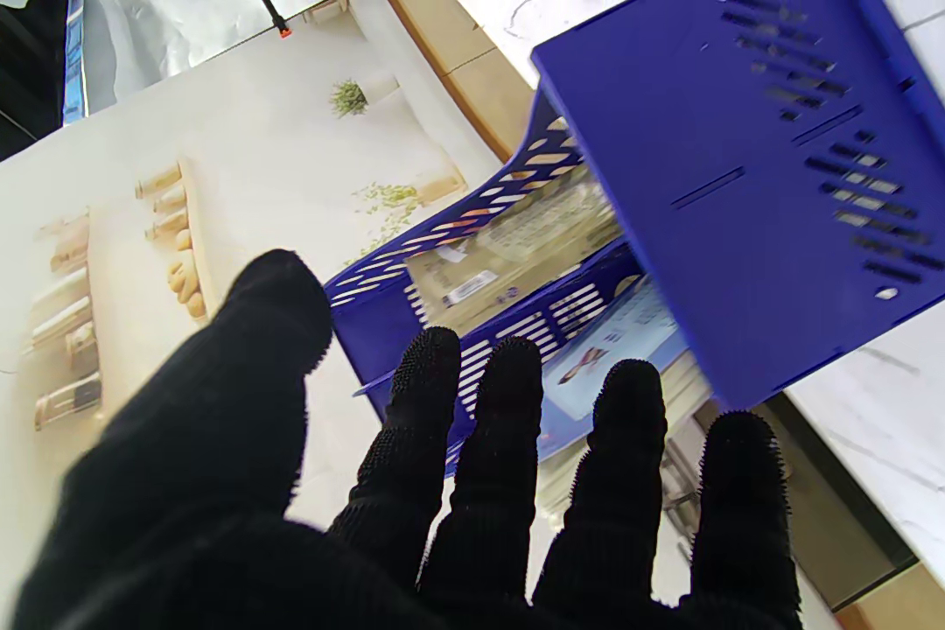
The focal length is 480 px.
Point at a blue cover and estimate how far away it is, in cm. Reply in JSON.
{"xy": [811, 217], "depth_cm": 17.8}
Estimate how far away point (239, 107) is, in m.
0.926
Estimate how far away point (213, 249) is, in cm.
77.7
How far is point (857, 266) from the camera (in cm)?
17.7
